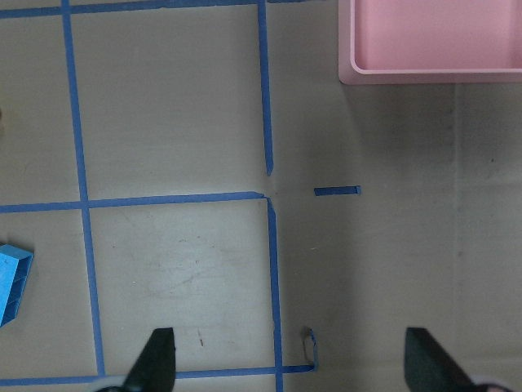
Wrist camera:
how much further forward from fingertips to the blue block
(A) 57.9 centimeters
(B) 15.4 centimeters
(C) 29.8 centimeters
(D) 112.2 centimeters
(C)
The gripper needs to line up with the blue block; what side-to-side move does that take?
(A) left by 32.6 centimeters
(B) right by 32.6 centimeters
(A)
